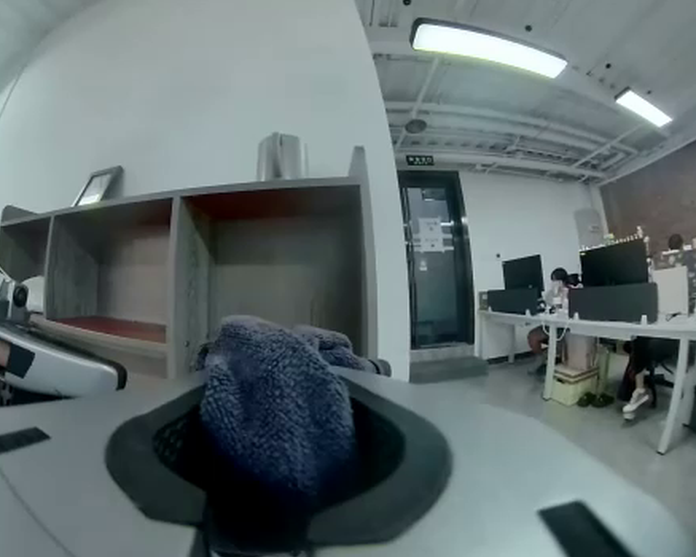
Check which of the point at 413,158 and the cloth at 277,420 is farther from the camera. the point at 413,158
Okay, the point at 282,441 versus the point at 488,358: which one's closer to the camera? the point at 282,441
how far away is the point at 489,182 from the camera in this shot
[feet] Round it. 11 feet
